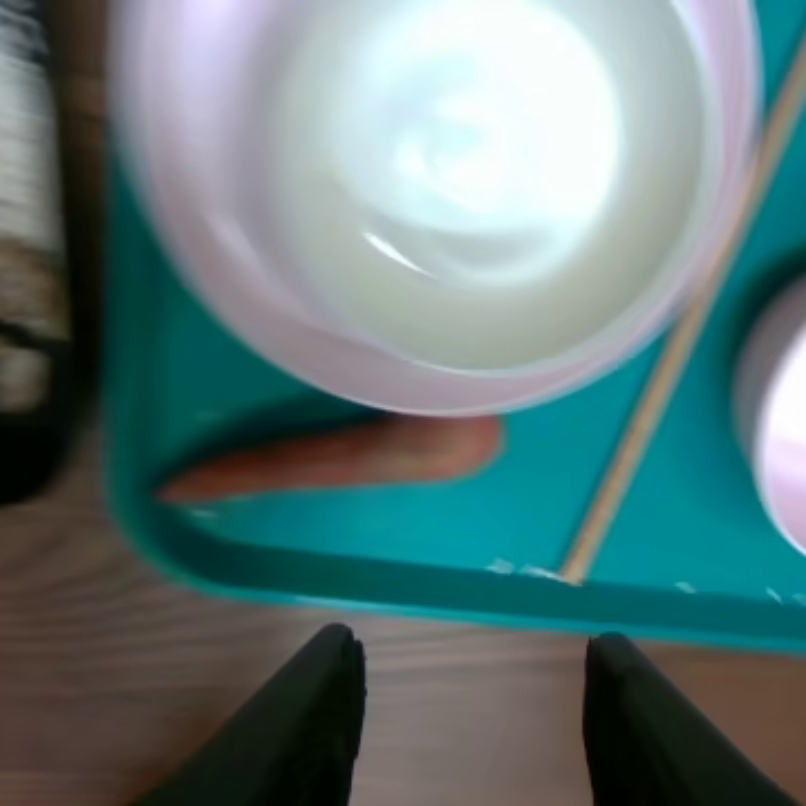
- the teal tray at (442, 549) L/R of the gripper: left
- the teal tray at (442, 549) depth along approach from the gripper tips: 166 millimetres
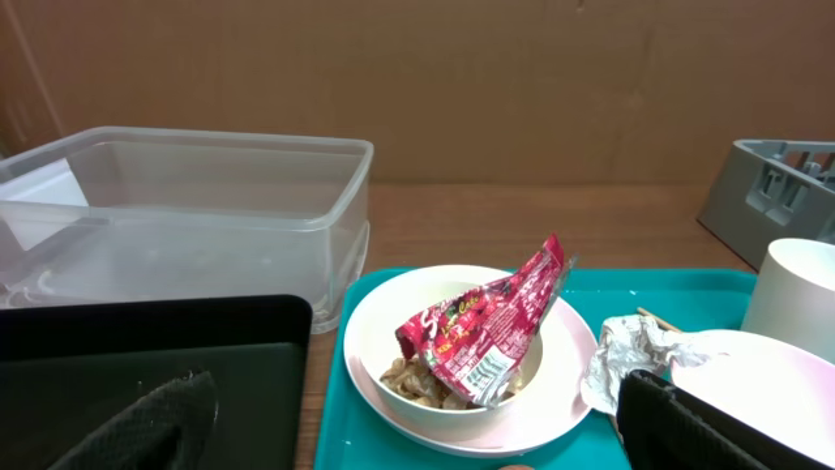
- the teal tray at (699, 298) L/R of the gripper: right
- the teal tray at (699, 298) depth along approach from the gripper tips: 260 millimetres
